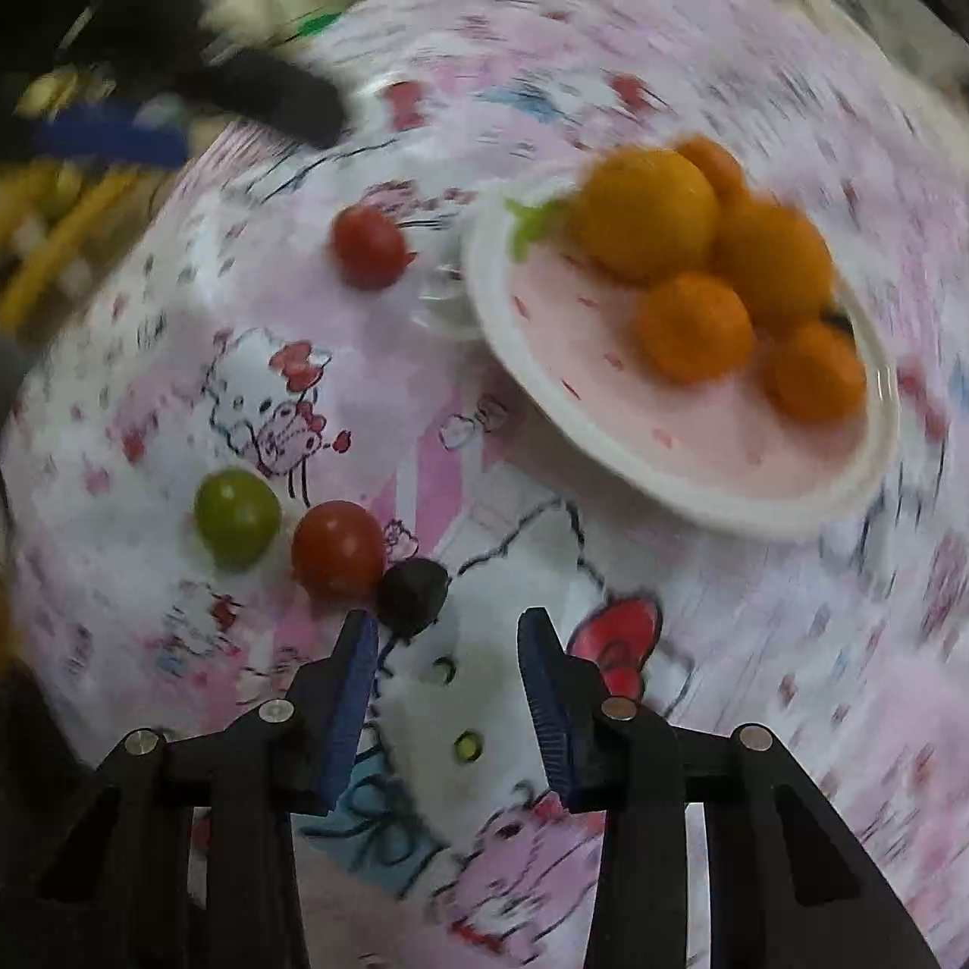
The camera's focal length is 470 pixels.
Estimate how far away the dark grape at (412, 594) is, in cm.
14.1
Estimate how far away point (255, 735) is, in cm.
6.7
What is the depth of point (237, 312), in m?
0.17
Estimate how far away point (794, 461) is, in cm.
14.4
